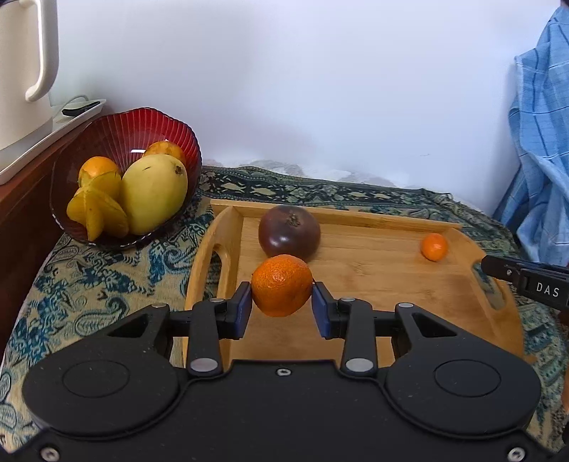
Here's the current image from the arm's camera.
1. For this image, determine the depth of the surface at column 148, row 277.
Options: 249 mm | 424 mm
249 mm
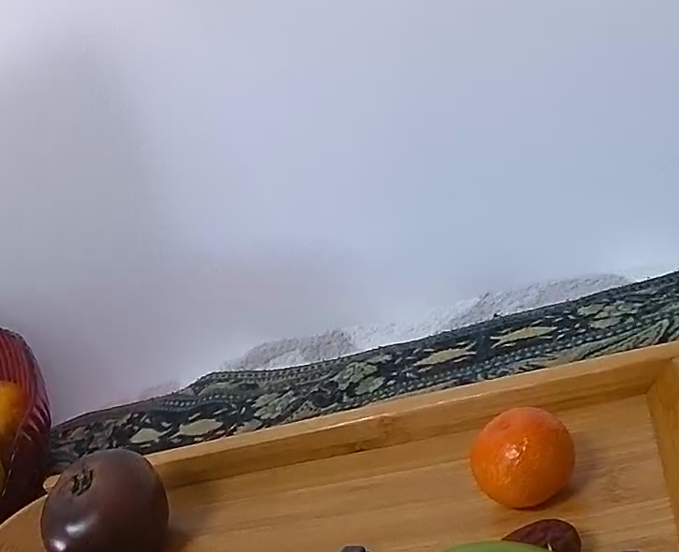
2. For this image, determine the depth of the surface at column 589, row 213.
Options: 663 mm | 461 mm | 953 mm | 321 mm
461 mm
